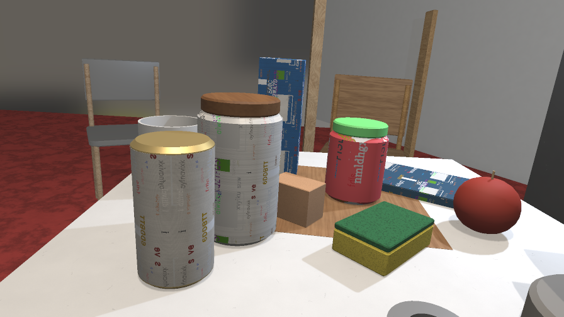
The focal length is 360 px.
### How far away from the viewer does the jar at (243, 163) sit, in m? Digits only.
0.34

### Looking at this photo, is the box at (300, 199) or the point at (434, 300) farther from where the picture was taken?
box at (300, 199)

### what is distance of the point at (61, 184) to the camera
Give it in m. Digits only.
2.42

